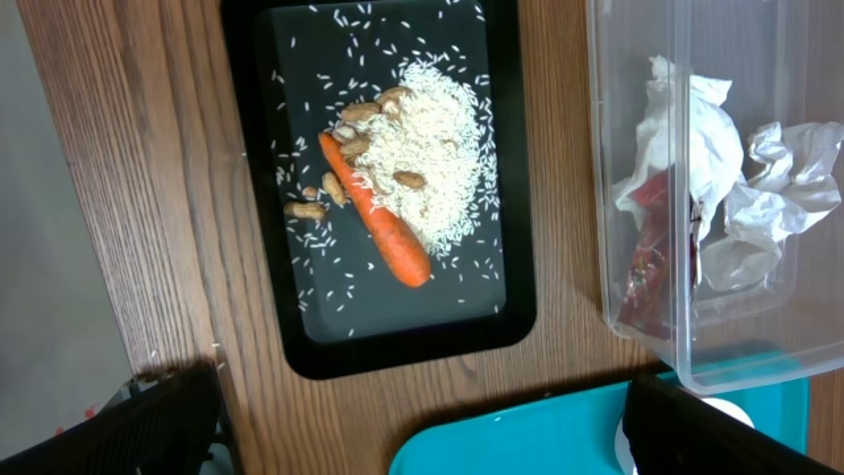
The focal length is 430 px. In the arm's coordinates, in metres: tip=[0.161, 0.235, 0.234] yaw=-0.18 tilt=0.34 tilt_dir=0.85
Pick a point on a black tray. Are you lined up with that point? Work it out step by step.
Black tray: at (400, 325)
Spot straight below the gripper: (365, 232)
Offset right in the image ≈ 0.028 m
Offset up in the image ≈ -0.076 m
Image right, in the arm's axes = (cos(yaw), sin(yaw)) = (cos(-0.18), sin(-0.18)) = (0.984, -0.179)
Image up, in the arm's axes = (-sin(yaw), cos(yaw)) = (0.179, 0.984)
Move = offset right × image right + offset up × image up = 0.028 × (0.984, -0.179) + (-0.076) × (0.179, 0.984) = (0.014, -0.080) m
Goal = tip + move = (0.161, 0.235) + (0.014, -0.080) = (0.175, 0.155) m
Distance to move = √(0.014² + (-0.080)²) = 0.081 m
Lined up (within 0.02 m)? 0.081 ≥ 0.02, so no
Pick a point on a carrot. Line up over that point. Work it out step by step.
Carrot: at (402, 252)
Spot straight below the gripper: (365, 232)
Offset right in the image ≈ 0.026 m
Offset up in the image ≈ -0.011 m
Image right, in the arm's axes = (cos(yaw), sin(yaw)) = (cos(-0.18), sin(-0.18)) = (0.984, -0.179)
Image up, in the arm's axes = (-sin(yaw), cos(yaw)) = (0.179, 0.984)
Move = offset right × image right + offset up × image up = 0.026 × (0.984, -0.179) + (-0.011) × (0.179, 0.984) = (0.024, -0.015) m
Goal = tip + move = (0.161, 0.235) + (0.024, -0.015) = (0.185, 0.220) m
Distance to move = √(0.024² + (-0.015)²) = 0.028 m
Lined up before moving (within 0.02 m)? 0.028 ≥ 0.02, so no
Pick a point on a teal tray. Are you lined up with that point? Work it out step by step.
Teal tray: at (549, 436)
Spot straight below the gripper: (365, 232)
Offset right in the image ≈ 0.166 m
Offset up in the image ≈ -0.191 m
Image right, in the arm's axes = (cos(yaw), sin(yaw)) = (cos(-0.18), sin(-0.18)) = (0.984, -0.179)
Image up, in the arm's axes = (-sin(yaw), cos(yaw)) = (0.179, 0.984)
Move = offset right × image right + offset up × image up = 0.166 × (0.984, -0.179) + (-0.191) × (0.179, 0.984) = (0.129, -0.218) m
Goal = tip + move = (0.161, 0.235) + (0.129, -0.218) = (0.290, 0.017) m
Distance to move = √(0.129² + (-0.218)²) = 0.253 m
Lined up (within 0.02 m)? 0.253 ≥ 0.02, so no
